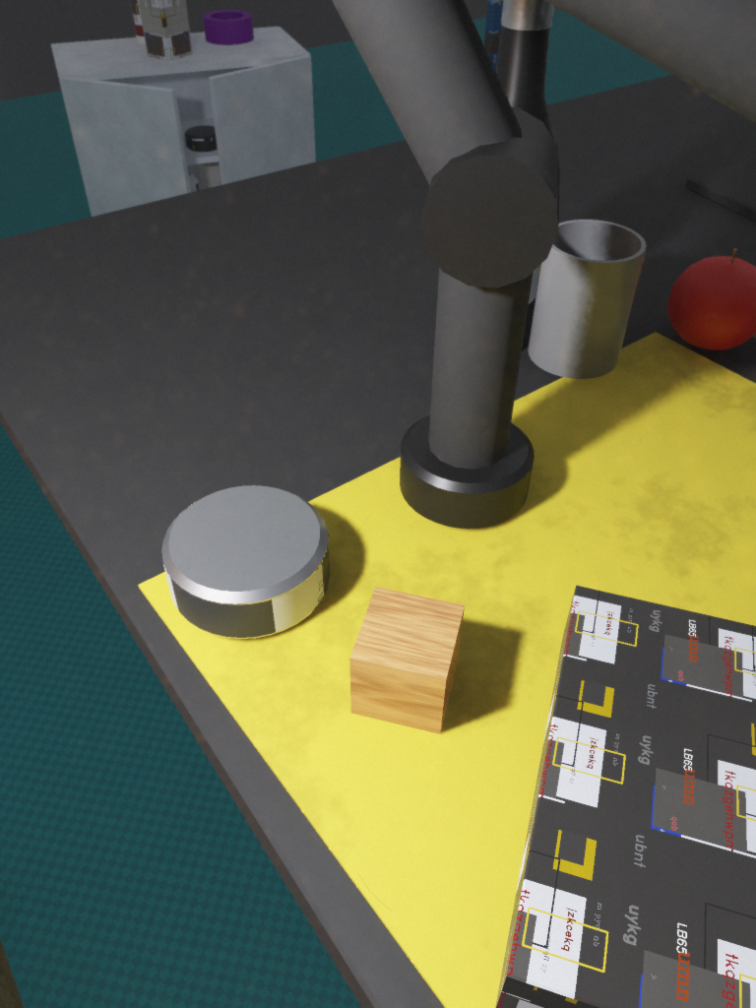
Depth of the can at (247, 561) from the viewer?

401mm.

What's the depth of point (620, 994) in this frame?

257mm.

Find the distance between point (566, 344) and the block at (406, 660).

308mm.

